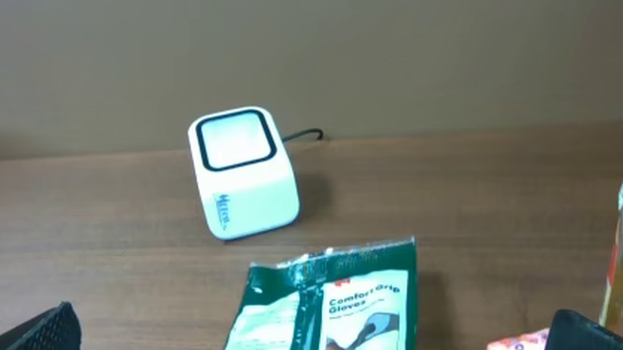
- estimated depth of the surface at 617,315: 25.4 cm
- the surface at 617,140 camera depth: 53.9 cm
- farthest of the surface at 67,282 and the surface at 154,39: The surface at 154,39
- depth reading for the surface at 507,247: 40.2 cm
